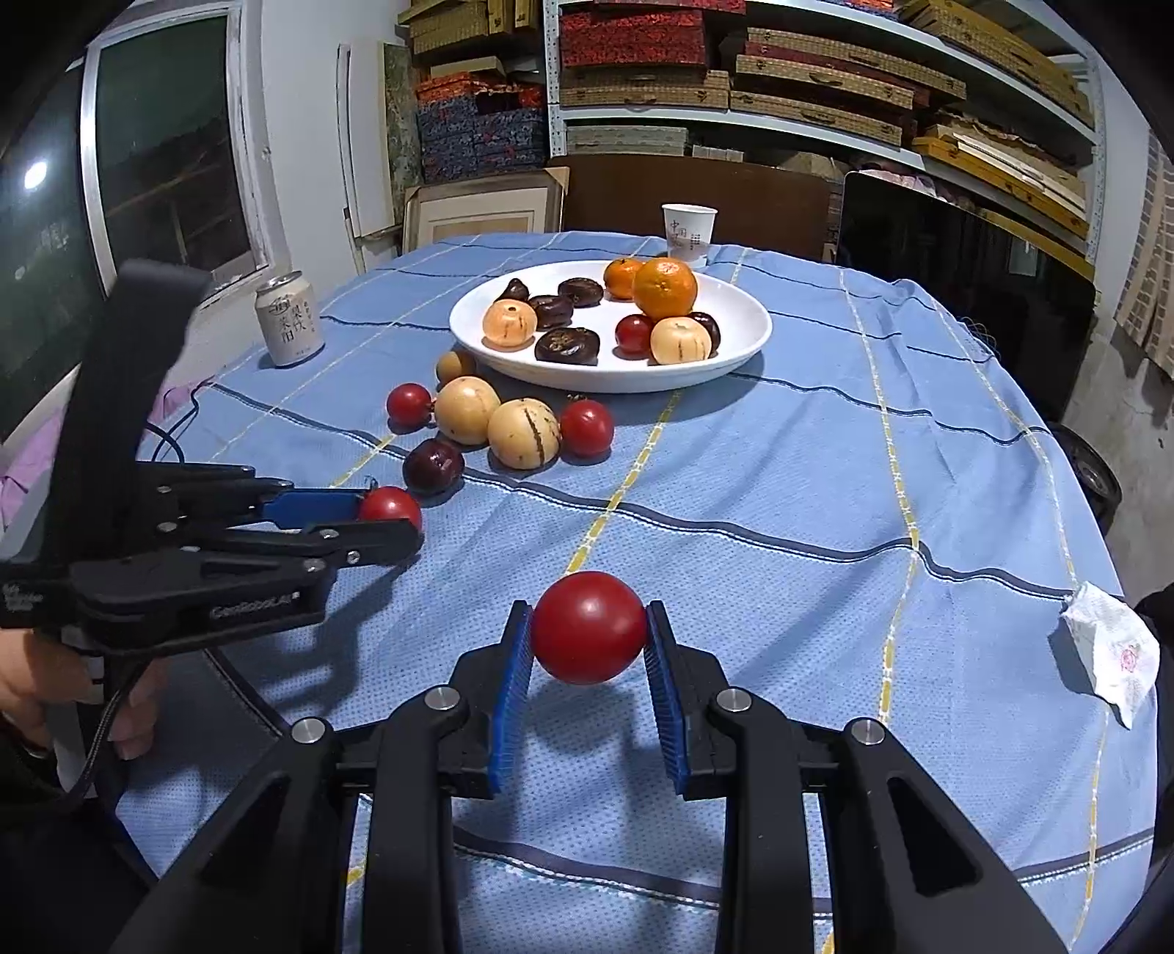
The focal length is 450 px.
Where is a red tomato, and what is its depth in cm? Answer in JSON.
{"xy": [588, 627], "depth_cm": 10.6}
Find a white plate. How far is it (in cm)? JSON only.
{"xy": [743, 323], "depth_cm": 33.8}
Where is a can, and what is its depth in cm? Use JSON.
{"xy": [287, 312], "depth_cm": 33.9}
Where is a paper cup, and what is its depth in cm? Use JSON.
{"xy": [687, 223], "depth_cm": 49.0}
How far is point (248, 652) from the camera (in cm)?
15.5
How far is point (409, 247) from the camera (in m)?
1.414
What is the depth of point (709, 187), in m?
1.084
